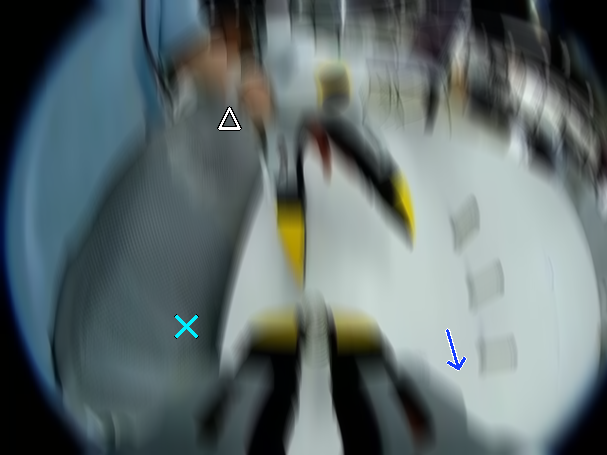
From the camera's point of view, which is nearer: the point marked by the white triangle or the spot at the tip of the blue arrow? the spot at the tip of the blue arrow
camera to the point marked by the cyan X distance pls 6.8 inches
